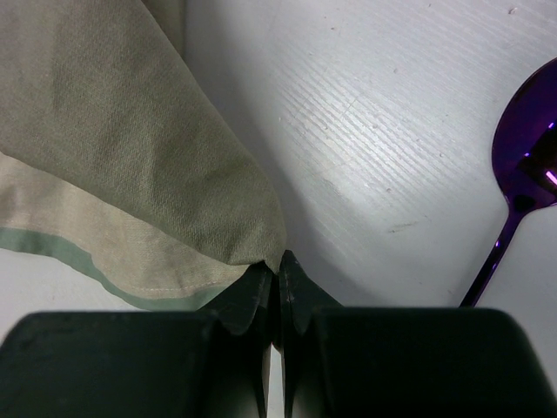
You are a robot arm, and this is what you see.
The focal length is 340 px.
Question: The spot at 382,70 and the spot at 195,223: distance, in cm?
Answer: 10.4 cm

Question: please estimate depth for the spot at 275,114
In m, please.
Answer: 0.166 m

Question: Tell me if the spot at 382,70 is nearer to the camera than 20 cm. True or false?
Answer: true

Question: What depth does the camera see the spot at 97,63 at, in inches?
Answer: 4.9 in

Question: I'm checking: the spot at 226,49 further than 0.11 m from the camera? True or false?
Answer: true

